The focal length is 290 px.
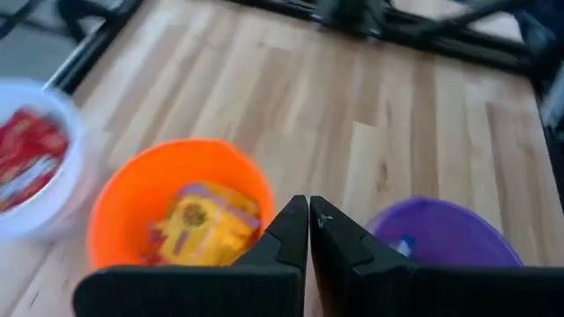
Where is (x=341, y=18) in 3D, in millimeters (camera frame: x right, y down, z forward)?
(103, -256, 511)

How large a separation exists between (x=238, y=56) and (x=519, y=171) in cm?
47.3

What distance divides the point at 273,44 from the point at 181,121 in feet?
0.705

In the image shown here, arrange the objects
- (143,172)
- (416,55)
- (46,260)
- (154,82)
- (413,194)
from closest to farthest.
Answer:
(143,172)
(46,260)
(413,194)
(154,82)
(416,55)

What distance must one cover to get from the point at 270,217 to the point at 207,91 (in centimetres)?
27.1

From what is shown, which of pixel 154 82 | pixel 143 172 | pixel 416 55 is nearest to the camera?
pixel 143 172

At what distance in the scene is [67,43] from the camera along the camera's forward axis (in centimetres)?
49.0

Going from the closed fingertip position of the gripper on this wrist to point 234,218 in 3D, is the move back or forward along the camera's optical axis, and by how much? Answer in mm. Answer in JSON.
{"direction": "forward", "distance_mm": 169}

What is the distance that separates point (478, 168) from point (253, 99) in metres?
0.352

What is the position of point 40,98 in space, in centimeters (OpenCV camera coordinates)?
(-24.6, -6.4, 28.6)

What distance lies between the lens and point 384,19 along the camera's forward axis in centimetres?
52.5

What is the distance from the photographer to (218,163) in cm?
28.2

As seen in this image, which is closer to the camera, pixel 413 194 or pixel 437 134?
pixel 413 194

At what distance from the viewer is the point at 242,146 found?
398 mm

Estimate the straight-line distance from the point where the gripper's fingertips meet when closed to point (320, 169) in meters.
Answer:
0.287

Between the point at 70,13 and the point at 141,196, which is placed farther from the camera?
the point at 70,13

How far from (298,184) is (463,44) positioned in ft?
1.388

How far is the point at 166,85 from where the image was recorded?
1.416ft

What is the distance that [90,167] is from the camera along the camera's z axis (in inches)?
11.26

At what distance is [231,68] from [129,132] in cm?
18.3

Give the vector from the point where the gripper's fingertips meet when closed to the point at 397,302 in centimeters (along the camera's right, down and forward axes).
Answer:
(0.7, 0.2, -6.7)

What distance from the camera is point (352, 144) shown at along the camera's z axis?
1.367 feet

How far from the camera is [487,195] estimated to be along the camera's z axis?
0.400 metres

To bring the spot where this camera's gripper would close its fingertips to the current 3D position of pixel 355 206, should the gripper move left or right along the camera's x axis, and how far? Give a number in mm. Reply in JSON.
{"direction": "right", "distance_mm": 83}

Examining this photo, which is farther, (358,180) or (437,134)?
(437,134)

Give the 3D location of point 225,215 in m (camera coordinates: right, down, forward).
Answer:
(-0.057, 0.052, 0.276)

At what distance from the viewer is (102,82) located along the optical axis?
0.422 m
